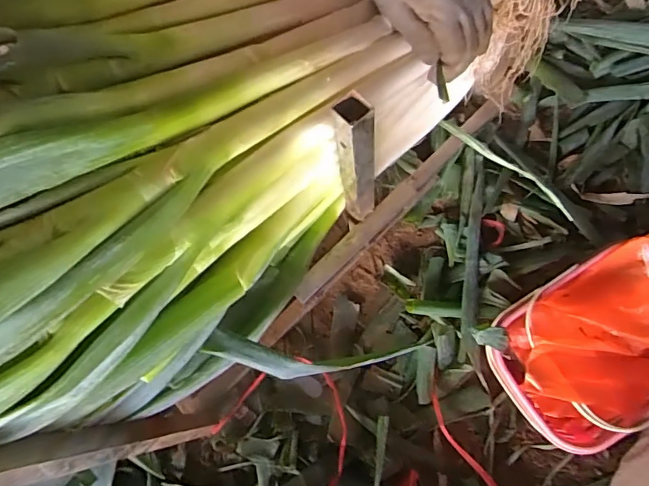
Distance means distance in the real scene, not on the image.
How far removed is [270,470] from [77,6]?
614 mm

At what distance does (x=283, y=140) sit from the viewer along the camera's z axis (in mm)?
400

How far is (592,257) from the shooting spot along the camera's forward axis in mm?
676

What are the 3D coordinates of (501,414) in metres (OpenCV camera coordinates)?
(0.267, 0.257, 0.728)

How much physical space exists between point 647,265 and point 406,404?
0.38 m

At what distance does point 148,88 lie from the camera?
0.36 m

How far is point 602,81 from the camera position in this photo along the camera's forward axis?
0.86 metres

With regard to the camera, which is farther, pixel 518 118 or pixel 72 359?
pixel 518 118

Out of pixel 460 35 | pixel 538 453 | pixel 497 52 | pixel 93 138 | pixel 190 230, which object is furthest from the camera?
pixel 538 453

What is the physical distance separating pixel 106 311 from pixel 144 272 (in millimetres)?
33

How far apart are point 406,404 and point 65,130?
0.58 meters

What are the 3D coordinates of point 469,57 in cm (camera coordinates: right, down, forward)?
(13.9, -17.6, 46.3)

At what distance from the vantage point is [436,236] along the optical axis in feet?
2.65

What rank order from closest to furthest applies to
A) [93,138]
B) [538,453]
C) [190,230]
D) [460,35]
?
[93,138] → [190,230] → [460,35] → [538,453]

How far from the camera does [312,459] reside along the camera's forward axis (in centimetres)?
71.0

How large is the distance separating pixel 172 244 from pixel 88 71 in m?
0.14

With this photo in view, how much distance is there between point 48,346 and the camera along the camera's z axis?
30.8cm

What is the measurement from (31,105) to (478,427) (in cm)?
67.8

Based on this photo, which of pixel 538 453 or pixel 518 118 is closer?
pixel 538 453

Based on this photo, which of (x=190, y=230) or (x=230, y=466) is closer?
(x=190, y=230)

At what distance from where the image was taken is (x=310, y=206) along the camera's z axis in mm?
501

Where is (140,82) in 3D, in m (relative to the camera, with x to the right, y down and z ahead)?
(-0.131, -0.115, 0.358)

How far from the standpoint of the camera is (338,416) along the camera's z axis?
2.372ft
